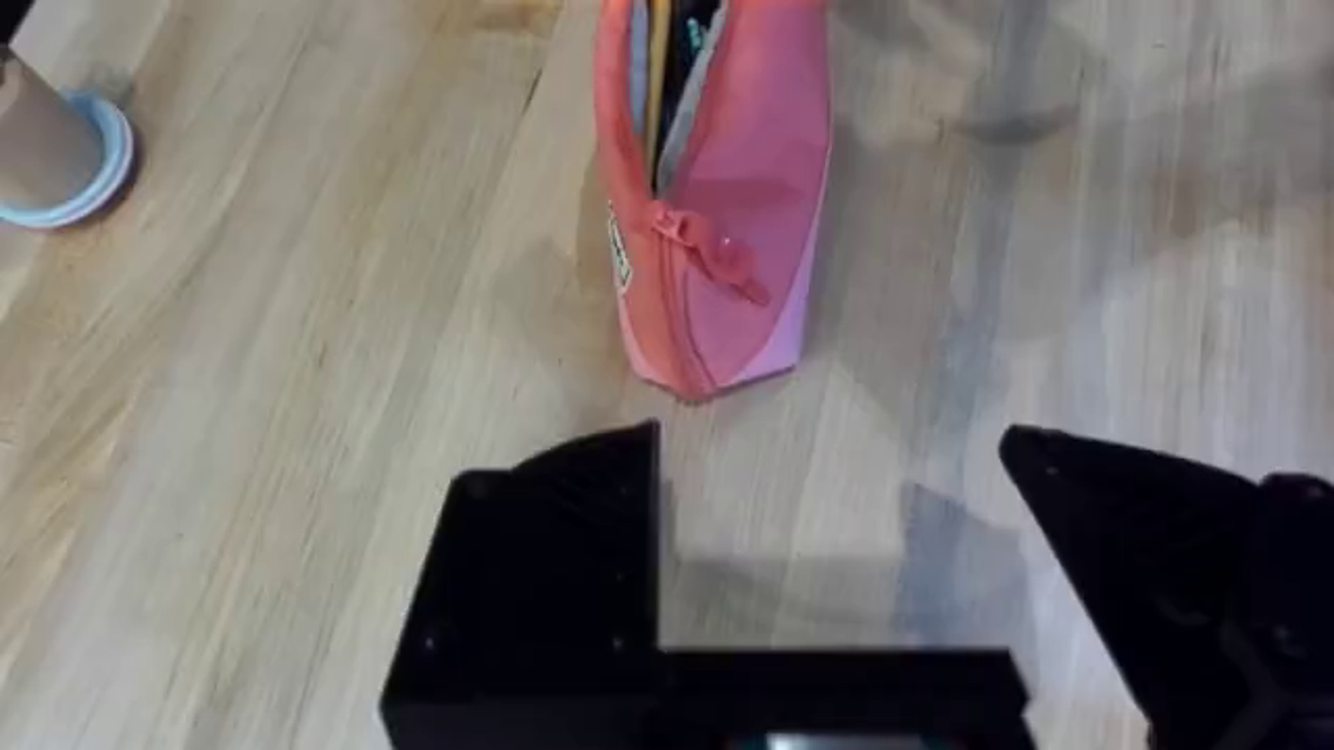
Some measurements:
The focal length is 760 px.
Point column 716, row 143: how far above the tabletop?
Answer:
About 75 millimeters.
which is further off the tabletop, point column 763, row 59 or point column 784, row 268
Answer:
Point column 763, row 59.
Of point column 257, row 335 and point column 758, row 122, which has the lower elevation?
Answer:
Point column 257, row 335.
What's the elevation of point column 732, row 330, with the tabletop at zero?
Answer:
About 51 millimeters.
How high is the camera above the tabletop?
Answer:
About 335 millimeters.
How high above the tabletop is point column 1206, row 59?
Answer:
About 0 millimeters.
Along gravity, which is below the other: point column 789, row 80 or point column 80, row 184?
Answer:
Point column 80, row 184.
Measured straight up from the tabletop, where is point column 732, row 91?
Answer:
About 74 millimeters.
